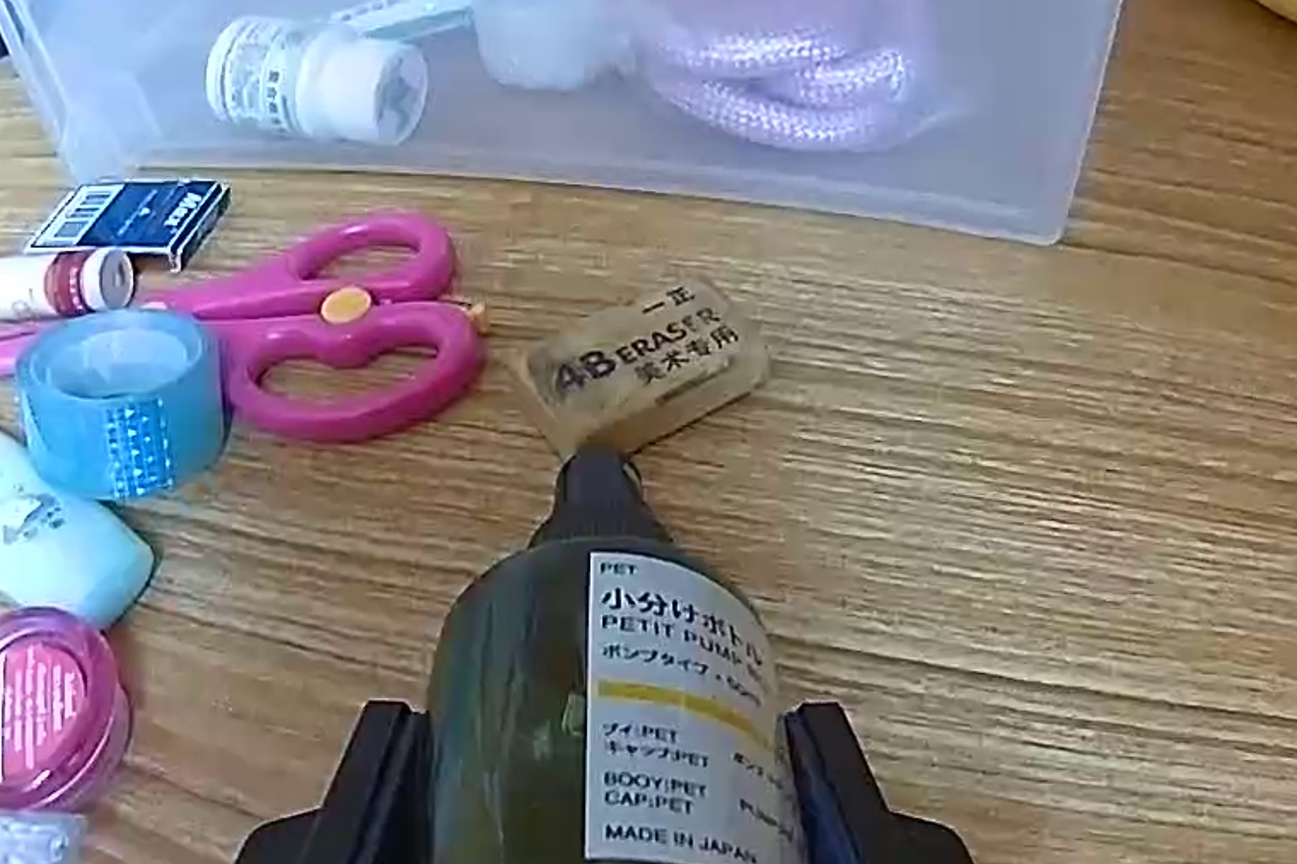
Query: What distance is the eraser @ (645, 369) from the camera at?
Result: 17.5 centimeters
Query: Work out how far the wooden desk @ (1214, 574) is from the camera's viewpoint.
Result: 14.9 centimeters
